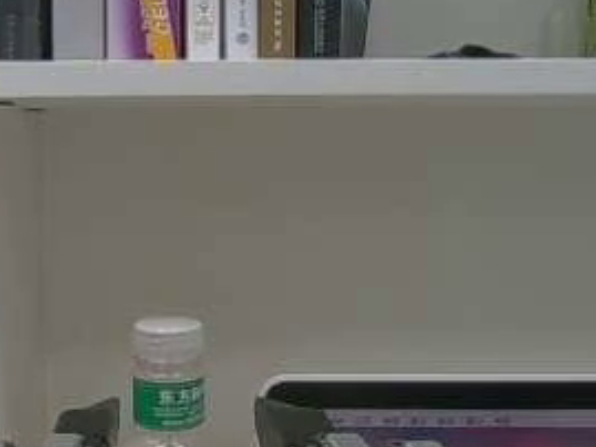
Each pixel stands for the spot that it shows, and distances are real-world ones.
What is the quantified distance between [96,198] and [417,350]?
0.283m

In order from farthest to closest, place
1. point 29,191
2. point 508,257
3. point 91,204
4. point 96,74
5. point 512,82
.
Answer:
point 508,257 > point 91,204 > point 29,191 > point 512,82 > point 96,74

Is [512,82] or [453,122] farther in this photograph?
[453,122]

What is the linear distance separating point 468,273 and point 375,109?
150 millimetres

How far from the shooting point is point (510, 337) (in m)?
0.732

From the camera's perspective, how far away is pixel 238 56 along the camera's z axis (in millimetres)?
489

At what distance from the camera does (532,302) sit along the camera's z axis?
0.732m

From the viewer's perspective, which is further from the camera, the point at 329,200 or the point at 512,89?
the point at 329,200

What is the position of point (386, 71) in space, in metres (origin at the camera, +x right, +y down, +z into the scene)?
(0.042, -0.075, 0.449)

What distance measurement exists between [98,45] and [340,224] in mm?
275

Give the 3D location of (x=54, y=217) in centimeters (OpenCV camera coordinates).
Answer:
(-19.1, -0.4, 66.5)

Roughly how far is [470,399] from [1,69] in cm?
26.5

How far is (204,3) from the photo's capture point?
0.487 m

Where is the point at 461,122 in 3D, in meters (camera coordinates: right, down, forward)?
(0.123, -0.078, 0.706)

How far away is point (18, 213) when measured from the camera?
55.3 cm

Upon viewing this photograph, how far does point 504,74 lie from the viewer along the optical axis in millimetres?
456

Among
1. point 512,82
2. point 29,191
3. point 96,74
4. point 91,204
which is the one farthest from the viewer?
point 91,204

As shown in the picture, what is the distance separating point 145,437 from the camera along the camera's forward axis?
47.5 centimetres

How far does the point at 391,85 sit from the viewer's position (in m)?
0.450

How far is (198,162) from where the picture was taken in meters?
0.677

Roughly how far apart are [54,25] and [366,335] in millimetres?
357

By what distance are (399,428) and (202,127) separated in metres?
0.377

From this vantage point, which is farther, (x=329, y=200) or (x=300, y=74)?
(x=329, y=200)
